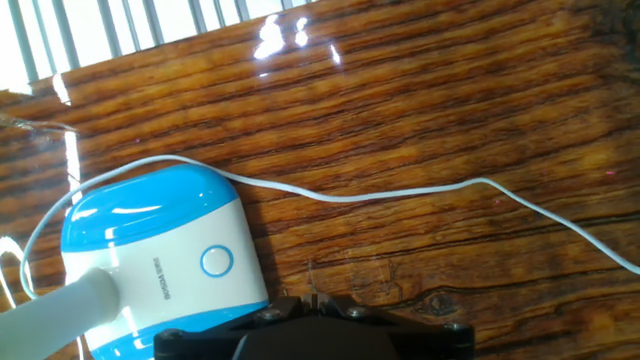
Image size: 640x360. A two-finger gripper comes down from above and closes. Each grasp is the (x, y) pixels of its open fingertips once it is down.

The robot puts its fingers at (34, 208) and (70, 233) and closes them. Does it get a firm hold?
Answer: Yes

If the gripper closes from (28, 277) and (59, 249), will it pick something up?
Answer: Yes

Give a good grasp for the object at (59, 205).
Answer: [[49, 195], [78, 214]]

